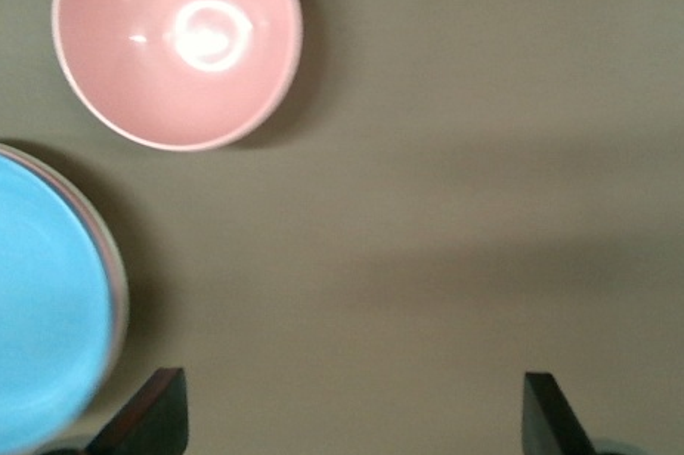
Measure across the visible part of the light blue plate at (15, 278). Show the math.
Physical span ≈ 18.5 cm
Edges: (17, 163), (17, 452)
Apparent span = 452 − 163 = 289 px
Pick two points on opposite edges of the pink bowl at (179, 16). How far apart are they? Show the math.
Physical span ≈ 14.3 cm
Edges: (53, 24), (300, 24)
Apparent span = 300 − 53 = 247 px
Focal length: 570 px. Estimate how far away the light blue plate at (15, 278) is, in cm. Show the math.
Distance = focal length × physical span / apparent span = 570 × 18.5 / 289 = 36.5 cm
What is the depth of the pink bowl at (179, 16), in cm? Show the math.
Distance = focal length × physical span / apparent span = 570 × 14.3 / 247 = 33.0 cm
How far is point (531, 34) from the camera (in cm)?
36.6
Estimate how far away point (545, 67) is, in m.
0.369
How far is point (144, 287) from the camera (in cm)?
39.4
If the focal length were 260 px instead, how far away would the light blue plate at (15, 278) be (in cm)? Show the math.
Distance = focal length × physical span / apparent span = 260 × 18.5 / 289 = 16.6 cm
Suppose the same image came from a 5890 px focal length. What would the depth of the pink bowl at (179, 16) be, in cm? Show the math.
Distance = focal length × physical span / apparent span = 5890 × 14.3 / 247 = 341.0 cm
